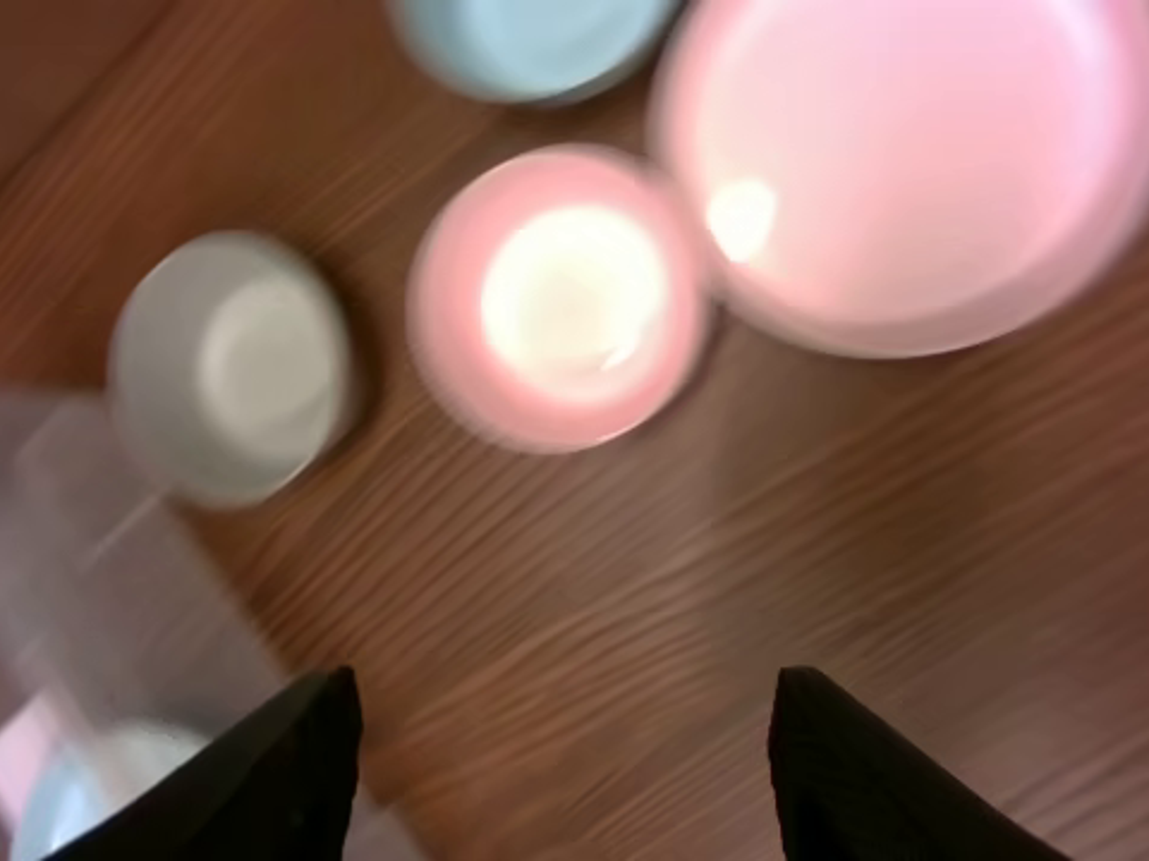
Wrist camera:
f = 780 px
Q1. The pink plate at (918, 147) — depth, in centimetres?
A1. ~31.6cm.

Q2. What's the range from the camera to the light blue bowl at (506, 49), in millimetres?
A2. ~354mm.

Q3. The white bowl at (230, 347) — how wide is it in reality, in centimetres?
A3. ~12.3cm.

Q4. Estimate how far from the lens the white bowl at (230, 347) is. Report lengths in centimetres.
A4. ~40.2cm.

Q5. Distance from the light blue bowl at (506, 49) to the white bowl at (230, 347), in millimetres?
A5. ~203mm.

